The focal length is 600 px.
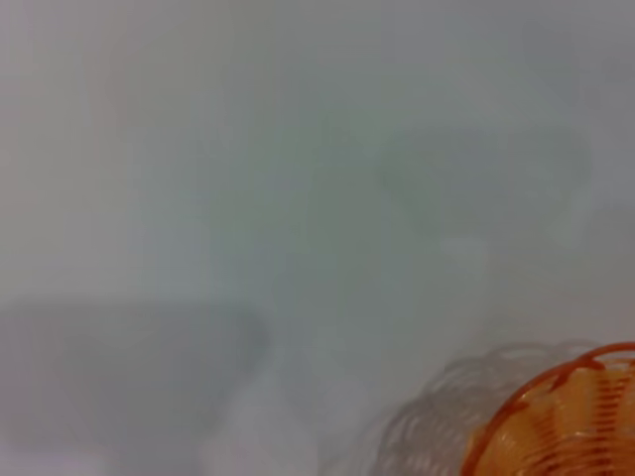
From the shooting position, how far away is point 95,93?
0.861ft

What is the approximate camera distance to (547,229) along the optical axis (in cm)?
28.1

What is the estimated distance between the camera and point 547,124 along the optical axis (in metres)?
0.309

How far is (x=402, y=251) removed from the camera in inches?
10.21

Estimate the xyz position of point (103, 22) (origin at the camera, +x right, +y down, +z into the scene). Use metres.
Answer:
(-0.094, -0.100, 0.278)

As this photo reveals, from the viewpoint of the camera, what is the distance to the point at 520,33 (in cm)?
33.2

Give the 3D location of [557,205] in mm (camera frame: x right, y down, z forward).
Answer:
(117, -17, 289)

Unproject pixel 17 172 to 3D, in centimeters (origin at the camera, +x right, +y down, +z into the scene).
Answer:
(-11.6, -2.7, 24.2)

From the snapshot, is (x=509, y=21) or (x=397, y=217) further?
(x=509, y=21)

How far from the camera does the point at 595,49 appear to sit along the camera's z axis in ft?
1.117

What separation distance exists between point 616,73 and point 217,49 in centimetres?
21.8

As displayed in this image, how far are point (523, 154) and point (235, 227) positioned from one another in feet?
0.484

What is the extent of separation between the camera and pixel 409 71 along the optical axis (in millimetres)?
303

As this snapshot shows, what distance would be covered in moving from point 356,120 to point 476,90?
0.070 metres

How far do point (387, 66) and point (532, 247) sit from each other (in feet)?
0.367

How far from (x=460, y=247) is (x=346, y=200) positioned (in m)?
0.054

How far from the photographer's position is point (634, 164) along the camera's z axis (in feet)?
1.020

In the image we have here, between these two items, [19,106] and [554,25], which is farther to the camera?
[554,25]

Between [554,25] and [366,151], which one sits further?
[554,25]

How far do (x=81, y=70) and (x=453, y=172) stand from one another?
17.2 cm

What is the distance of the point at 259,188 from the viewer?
10.12 inches
